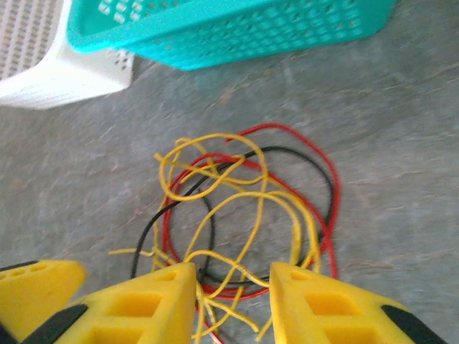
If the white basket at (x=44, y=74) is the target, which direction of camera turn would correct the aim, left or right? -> left
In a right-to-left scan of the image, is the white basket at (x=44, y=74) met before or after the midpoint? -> after
